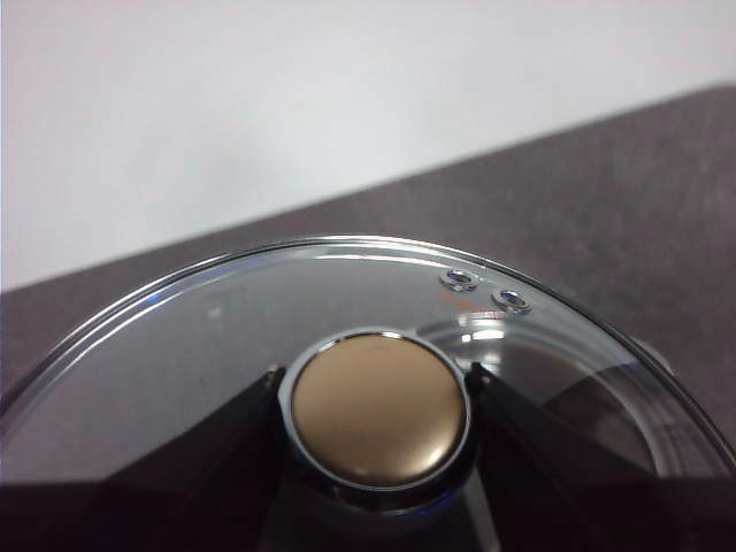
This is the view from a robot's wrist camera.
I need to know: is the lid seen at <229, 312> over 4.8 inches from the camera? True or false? true
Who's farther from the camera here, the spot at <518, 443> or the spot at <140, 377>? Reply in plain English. The spot at <140, 377> sits farther back.
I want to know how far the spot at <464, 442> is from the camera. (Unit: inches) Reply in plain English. Its depth is about 4.0 inches.
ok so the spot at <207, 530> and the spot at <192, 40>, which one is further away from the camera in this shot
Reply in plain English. The farther one is the spot at <192, 40>.
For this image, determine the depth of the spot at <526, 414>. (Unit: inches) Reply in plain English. 4.0 inches, roughly.
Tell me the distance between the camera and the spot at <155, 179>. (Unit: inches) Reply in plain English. The depth is 27.9 inches.
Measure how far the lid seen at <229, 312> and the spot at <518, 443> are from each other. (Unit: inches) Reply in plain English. ~4.2 inches
